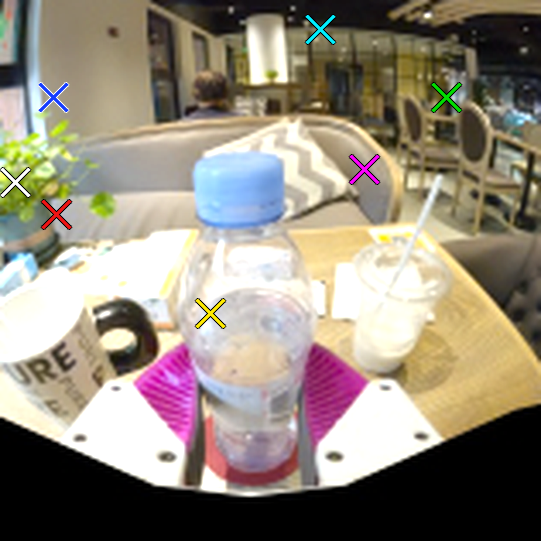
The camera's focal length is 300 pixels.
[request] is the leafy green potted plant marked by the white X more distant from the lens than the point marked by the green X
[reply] No.
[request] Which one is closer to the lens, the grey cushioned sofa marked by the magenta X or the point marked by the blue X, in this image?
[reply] The grey cushioned sofa marked by the magenta X.
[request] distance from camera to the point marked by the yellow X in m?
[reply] 0.088 m.
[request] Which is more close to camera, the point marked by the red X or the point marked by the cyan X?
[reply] The point marked by the red X.
